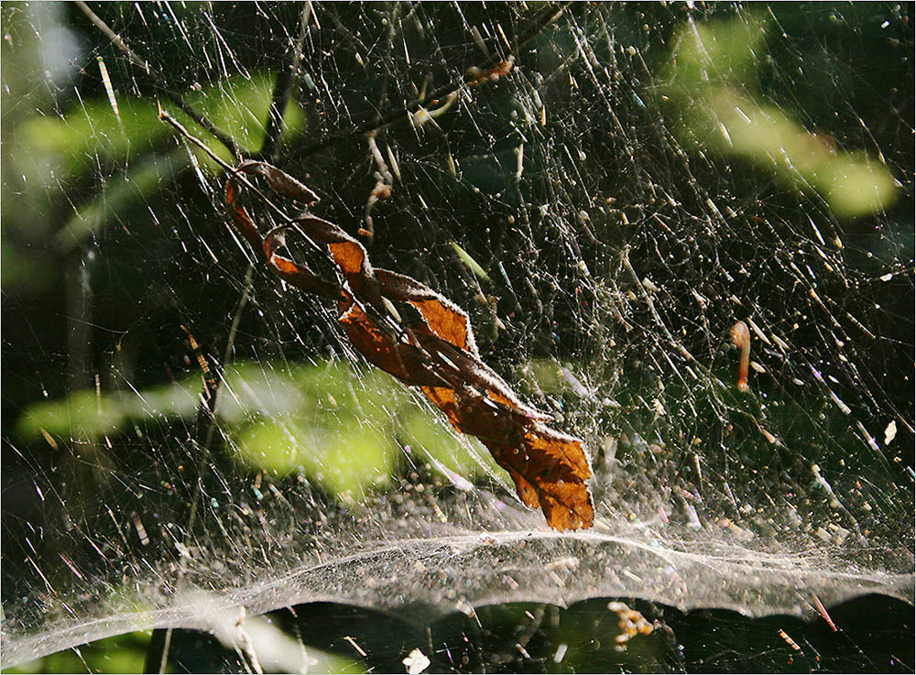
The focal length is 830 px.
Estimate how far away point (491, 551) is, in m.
0.128
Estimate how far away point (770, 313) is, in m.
0.125
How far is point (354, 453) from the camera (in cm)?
12.9
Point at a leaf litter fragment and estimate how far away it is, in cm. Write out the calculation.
Position in the image: (426, 353)
Opposite edges: (236, 172), (594, 513)
Size in pixels = √((594 − 236)² + (513 − 172)²) = 494 px
True size ≈ 7.5 cm
Depth = focal length × true size ÷ size in pixels = 830 × 7.5 ÷ 494 = 12.6 cm
